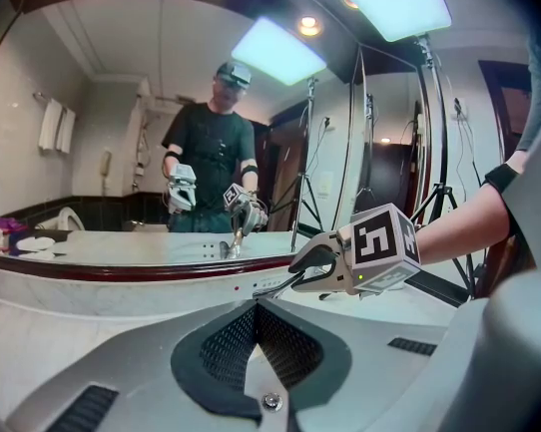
closer to viewer the spot at pixel (139, 227) vs the spot at pixel (169, 309): the spot at pixel (169, 309)
more distant: the spot at pixel (343, 176) or the spot at pixel (284, 153): the spot at pixel (284, 153)
distance camera to the spot at pixel (280, 92): 146 centimeters
front-most of the spot at pixel (292, 134), the spot at pixel (122, 190): the spot at pixel (122, 190)
3D dist the spot at pixel (284, 153) to the spot at pixel (343, 176): 100 centimeters
